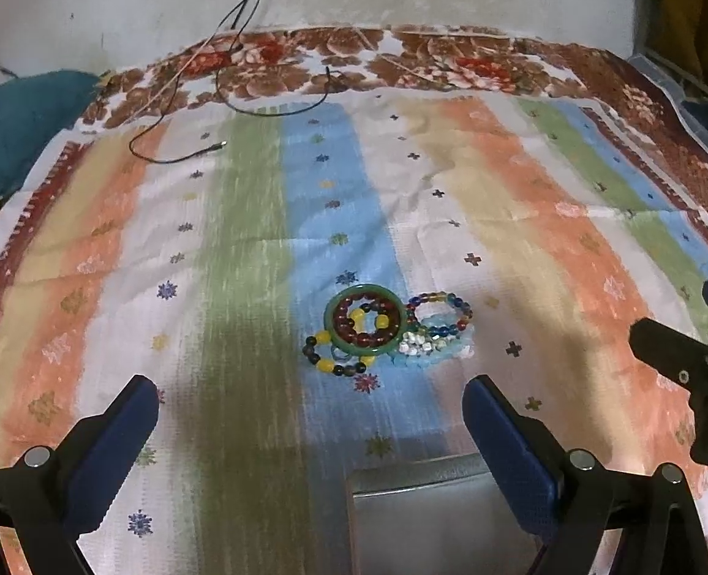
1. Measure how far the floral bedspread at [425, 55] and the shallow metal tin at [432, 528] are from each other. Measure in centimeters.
92.2 centimetres.
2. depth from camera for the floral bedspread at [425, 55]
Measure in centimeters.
77.8 centimetres.
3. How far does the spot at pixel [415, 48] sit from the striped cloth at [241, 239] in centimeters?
70.7 centimetres.
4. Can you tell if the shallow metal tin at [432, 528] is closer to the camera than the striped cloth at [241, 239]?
Yes.
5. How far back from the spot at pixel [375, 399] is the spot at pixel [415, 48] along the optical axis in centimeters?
48.1 centimetres.
